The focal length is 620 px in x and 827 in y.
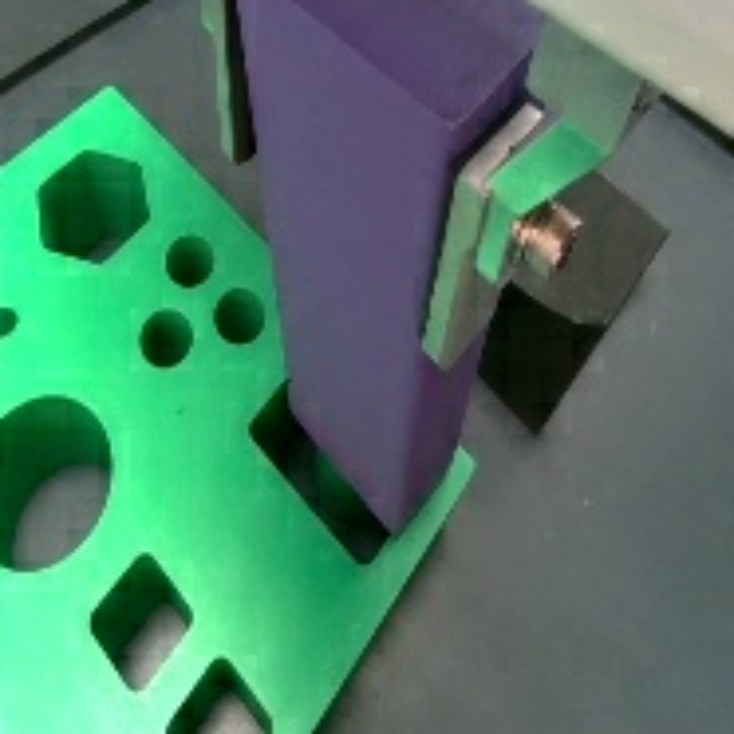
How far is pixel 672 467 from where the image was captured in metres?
0.321

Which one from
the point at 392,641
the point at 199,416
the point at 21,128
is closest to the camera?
the point at 199,416

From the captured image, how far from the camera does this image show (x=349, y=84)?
11.8 cm

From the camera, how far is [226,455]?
9.24 inches

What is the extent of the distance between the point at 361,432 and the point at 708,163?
32.8cm

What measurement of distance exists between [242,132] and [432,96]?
6.5 centimetres

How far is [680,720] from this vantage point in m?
0.274

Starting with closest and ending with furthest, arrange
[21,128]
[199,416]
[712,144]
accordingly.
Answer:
[199,416]
[21,128]
[712,144]

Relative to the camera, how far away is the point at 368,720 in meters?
0.254

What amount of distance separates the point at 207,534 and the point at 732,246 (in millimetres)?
336

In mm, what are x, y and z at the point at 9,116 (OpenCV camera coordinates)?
(-215, -113, 348)

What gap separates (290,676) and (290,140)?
13.5 cm

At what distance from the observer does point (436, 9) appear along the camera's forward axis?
0.118m

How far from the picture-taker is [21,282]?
0.819 ft

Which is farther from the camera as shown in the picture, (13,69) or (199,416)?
(13,69)

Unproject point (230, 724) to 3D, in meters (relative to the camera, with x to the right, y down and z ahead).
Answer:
(-0.054, 0.106, 0.243)

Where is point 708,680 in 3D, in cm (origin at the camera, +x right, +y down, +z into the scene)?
(14.6, 10.1, 28.2)

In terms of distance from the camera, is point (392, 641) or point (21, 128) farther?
point (21, 128)

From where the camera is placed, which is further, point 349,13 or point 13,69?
point 13,69

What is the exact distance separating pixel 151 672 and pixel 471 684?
0.132 m

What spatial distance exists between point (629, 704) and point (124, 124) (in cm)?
30.2

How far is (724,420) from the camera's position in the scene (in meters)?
0.337

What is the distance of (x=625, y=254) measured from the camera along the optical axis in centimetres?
34.1
